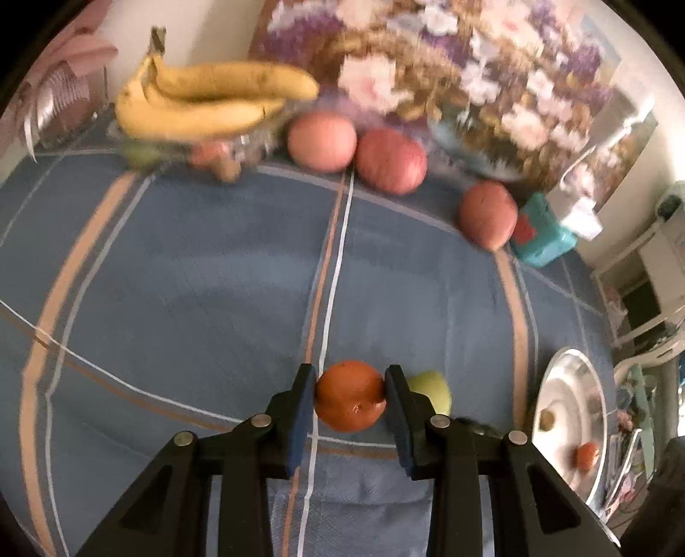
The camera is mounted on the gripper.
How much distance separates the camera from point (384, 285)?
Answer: 8.3 inches
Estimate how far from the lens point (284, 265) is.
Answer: 7.6 inches
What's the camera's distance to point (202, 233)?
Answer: 7.1 inches
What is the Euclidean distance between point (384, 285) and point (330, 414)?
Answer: 4.8 inches
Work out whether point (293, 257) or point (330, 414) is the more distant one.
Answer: point (293, 257)
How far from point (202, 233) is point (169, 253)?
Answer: 1.2 inches
